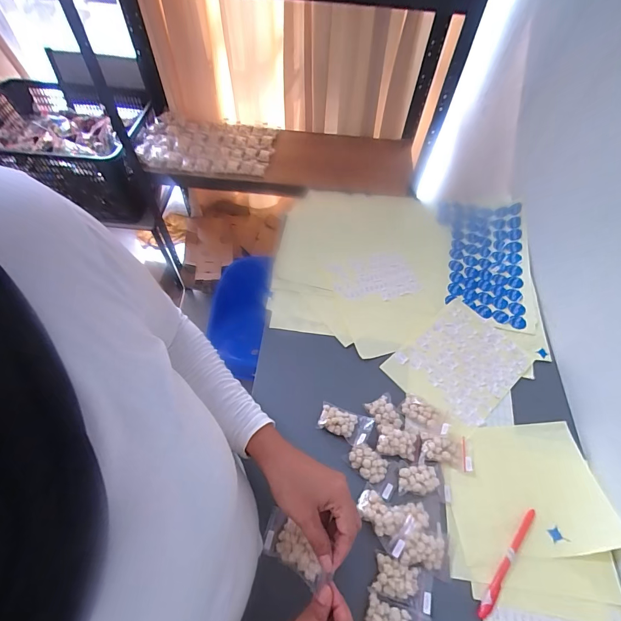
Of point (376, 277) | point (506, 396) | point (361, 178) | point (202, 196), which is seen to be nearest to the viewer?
point (506, 396)

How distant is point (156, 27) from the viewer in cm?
92.1

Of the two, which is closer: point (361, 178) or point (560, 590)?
point (560, 590)

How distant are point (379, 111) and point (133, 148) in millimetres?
831

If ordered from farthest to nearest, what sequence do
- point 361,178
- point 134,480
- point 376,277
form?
point 361,178, point 376,277, point 134,480

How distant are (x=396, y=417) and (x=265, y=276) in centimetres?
70.7

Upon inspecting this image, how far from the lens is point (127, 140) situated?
3.308 feet

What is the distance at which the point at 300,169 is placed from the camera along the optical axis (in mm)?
1168

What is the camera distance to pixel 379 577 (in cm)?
42.0

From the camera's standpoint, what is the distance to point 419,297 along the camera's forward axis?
25.45 inches

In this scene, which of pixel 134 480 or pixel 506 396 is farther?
pixel 506 396

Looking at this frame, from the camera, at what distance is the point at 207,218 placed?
5.267 ft

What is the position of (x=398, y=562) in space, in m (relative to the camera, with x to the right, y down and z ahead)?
(0.106, 0.303, 0.428)

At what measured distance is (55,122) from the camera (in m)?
1.13

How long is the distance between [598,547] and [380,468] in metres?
0.28

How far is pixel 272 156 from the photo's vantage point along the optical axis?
45.67 inches

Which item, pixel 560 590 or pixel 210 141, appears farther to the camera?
pixel 210 141

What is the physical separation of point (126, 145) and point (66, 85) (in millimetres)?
411

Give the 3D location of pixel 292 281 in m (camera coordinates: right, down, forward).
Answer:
(-0.033, -0.055, 0.670)

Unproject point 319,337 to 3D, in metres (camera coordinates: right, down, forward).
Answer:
(0.014, 0.045, 0.605)

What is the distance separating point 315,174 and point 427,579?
1049 millimetres

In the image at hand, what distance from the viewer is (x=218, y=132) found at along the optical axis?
1.19 meters

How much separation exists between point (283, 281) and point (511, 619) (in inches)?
22.08
